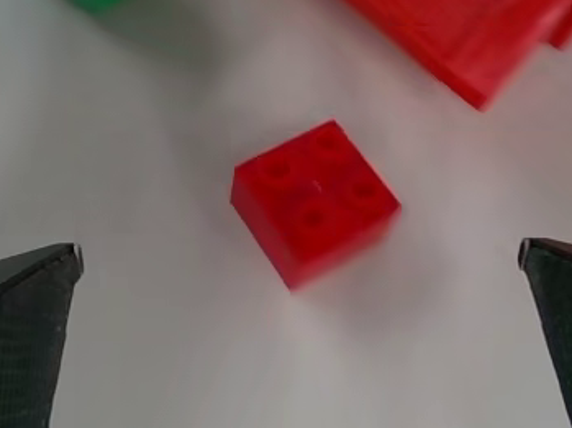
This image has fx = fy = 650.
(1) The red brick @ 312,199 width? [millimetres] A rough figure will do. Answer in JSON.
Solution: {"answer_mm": 36}
